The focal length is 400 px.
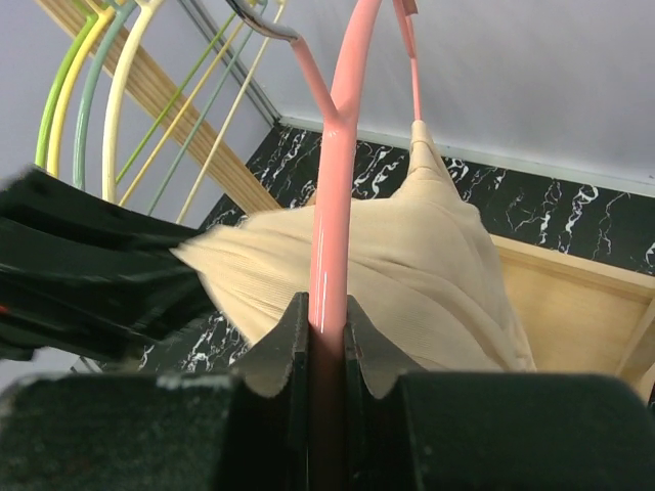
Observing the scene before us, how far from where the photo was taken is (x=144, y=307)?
0.666 ft

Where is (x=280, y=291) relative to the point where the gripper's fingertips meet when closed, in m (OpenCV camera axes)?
(-0.021, -0.001, 0.030)

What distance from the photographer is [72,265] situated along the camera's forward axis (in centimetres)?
17.3

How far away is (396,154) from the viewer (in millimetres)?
813

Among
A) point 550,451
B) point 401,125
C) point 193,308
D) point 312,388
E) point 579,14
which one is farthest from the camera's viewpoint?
point 401,125

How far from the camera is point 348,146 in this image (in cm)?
12.3

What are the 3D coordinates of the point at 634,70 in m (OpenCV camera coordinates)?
(0.357, -0.212, 0.467)

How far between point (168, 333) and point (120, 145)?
737 mm

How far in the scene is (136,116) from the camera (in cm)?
82.0

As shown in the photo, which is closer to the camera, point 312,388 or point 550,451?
point 550,451

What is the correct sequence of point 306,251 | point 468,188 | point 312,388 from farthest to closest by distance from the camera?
point 468,188 > point 306,251 > point 312,388

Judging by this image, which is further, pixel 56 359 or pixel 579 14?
pixel 56 359

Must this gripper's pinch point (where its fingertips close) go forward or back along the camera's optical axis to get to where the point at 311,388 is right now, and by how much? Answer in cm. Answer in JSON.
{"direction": "back", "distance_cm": 4.6}

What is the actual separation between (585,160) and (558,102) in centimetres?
11.8

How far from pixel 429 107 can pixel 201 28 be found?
20.86 inches

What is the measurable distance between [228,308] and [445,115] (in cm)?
63.5

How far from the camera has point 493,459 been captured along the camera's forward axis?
30mm

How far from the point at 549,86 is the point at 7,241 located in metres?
0.619

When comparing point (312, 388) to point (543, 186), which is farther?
point (543, 186)

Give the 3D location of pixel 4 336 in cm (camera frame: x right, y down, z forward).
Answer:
(-15.3, 4.0, 18.6)

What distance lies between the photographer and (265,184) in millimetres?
935

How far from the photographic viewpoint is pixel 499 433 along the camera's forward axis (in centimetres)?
3.1

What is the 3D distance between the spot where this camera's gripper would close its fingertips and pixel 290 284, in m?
0.036

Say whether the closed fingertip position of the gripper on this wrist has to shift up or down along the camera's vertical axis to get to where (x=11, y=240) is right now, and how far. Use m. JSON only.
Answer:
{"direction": "up", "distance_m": 0.023}

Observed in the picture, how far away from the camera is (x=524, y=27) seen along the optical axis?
0.495m

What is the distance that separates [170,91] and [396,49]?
0.365m

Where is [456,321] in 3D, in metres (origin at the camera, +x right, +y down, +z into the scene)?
(0.063, 0.036, 0.202)
